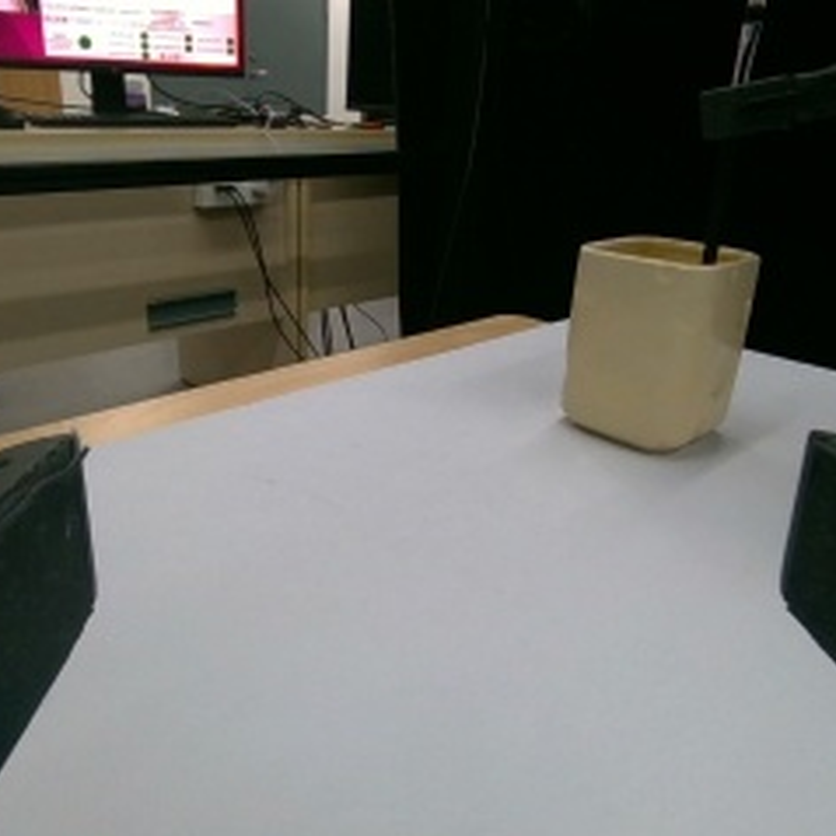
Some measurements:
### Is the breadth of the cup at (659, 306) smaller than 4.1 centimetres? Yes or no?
no

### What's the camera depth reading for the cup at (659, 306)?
About 40.3 centimetres from the camera.

